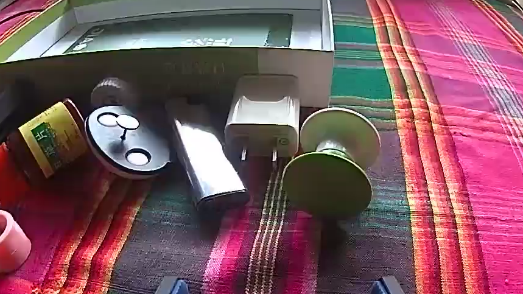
Q: If the black round disc at (126, 142) were knocked straight sideways toward the closer of the photo's left and right edges, which edge would it head for, right or left?
Options: right | left
A: left
Q: After rotating the photo 90 degrees clockwise, is the bottle at (44, 147) higher or lower than the green spool at (332, 160)?
Options: higher | lower
A: higher
Q: Setting something down next to the black round disc at (126, 142) but not between the black round disc at (126, 142) and the bottle at (44, 147), which side of the black round disc at (126, 142) should it go, left or right?
Options: left | right
A: right
